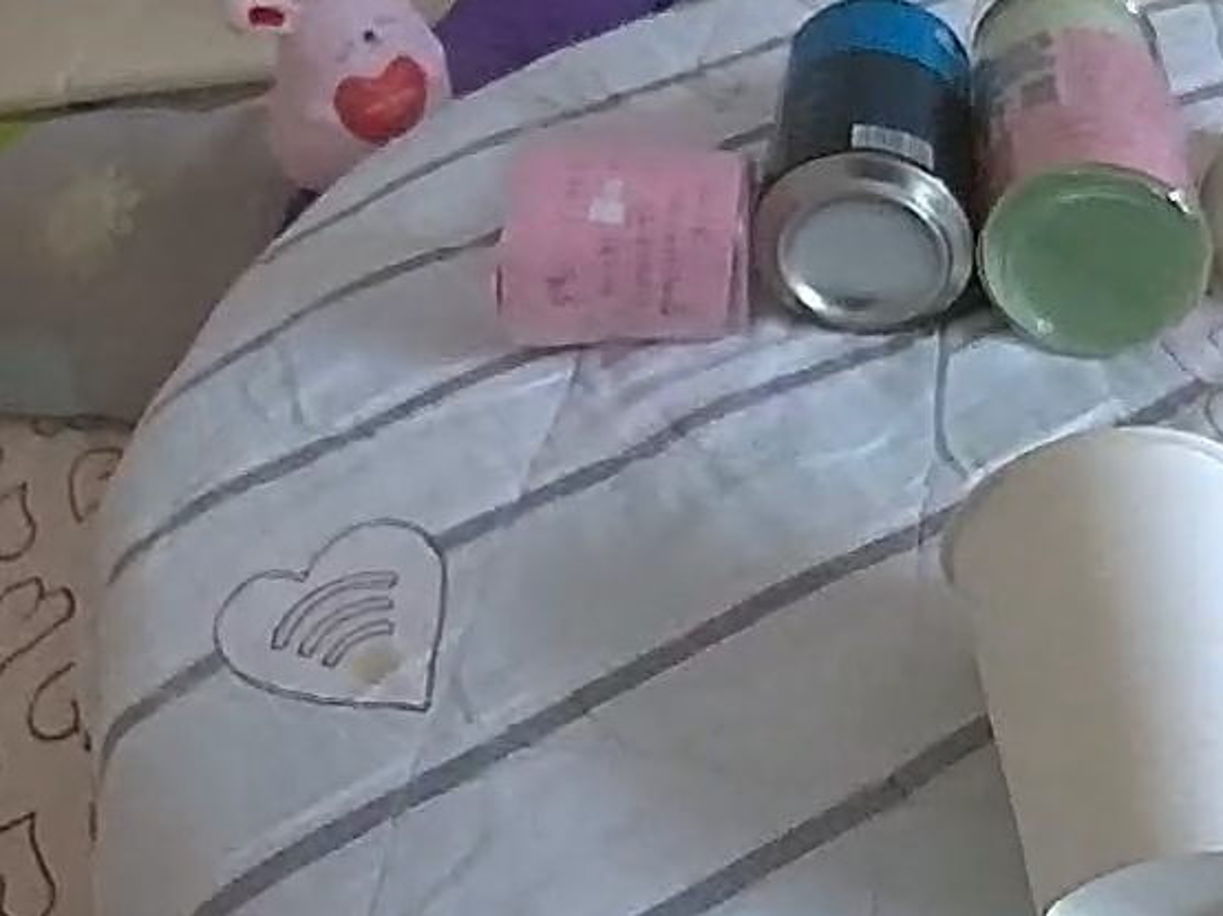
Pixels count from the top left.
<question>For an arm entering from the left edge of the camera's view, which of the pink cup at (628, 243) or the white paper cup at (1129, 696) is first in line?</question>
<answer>The pink cup.</answer>
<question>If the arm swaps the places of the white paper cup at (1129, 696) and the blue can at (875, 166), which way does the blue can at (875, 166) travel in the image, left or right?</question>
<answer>Right.</answer>
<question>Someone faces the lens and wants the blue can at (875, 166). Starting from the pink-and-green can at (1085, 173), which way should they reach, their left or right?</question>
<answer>Right.</answer>
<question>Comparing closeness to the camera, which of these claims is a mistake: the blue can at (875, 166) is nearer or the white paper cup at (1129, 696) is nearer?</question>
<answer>The blue can is nearer.</answer>
